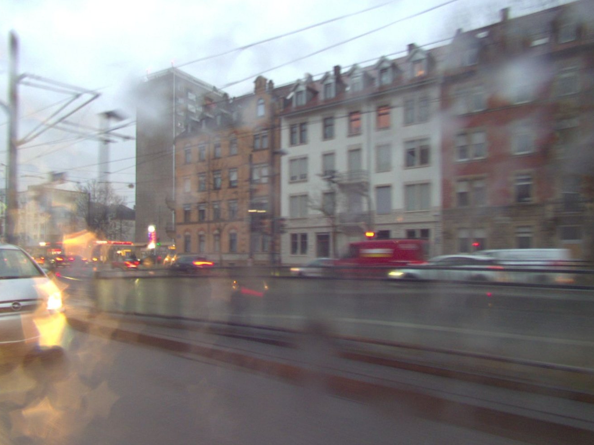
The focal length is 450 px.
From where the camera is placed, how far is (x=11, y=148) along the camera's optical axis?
13248 millimetres

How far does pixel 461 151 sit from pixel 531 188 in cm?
634

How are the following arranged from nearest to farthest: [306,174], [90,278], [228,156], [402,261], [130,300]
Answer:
[130,300] → [90,278] → [402,261] → [306,174] → [228,156]

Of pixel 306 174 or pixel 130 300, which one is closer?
pixel 130 300

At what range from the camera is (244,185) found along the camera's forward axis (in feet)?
155

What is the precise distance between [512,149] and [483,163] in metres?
2.02

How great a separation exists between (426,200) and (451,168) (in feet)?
9.92

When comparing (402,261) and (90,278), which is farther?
(402,261)

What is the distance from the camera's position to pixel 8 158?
13292 mm

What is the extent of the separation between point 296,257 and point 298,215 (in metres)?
3.94

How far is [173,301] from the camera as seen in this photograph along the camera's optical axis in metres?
7.33

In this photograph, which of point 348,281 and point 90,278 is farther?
point 348,281

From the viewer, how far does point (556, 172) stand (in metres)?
33.0

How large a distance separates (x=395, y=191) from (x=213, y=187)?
2071cm

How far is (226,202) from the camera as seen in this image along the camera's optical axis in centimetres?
4851

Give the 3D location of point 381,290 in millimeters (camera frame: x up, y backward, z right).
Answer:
(-2554, -17606, 3177)

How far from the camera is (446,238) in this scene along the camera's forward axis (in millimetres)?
36382

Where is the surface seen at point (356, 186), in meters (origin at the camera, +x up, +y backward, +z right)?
(3.00, -40.61, 5.13)

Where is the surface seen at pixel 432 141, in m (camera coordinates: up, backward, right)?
(6.21, -37.47, 10.53)

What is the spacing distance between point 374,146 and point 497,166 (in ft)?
31.9

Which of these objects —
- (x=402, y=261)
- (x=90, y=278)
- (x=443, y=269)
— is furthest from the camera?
(x=402, y=261)

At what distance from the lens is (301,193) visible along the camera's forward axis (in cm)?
4363

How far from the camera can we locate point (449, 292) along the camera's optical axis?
14.2 m
